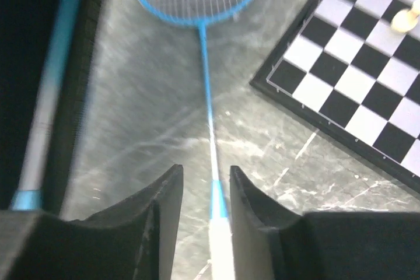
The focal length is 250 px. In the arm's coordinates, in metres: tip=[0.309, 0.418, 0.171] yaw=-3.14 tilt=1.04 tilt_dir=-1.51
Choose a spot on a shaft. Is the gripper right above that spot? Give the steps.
Shaft: at (212, 136)
Going straight down, the gripper lands at: (223, 176)
Error right in the image ~ -0.015 m
Error up in the image ~ 0.050 m
Image right, in the arm's axes = (cos(yaw), sin(yaw)) = (cos(-3.14), sin(-3.14)) = (-1.000, -0.002)
Image up, in the arm's axes = (-sin(yaw), cos(yaw)) = (0.002, -1.000)
Move = error right * image right + error up * image up = -0.015 * (-1.000, -0.002) + 0.050 * (0.002, -1.000) = (0.015, -0.050) m
New position = tip + move = (0.309, 0.418) + (0.015, -0.050) = (0.324, 0.368) m
Length of the move = sqrt(0.015**2 + (-0.050)**2) = 0.052 m
Lined up (within 0.02 m)? 0.052 >= 0.02, so no
